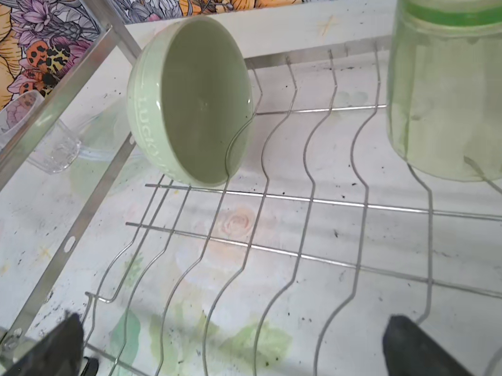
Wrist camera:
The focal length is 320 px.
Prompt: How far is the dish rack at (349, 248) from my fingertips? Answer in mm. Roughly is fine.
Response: 163 mm

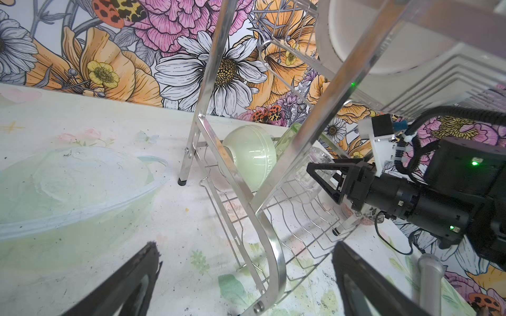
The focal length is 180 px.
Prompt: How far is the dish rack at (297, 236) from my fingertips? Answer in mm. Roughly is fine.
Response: 328 mm

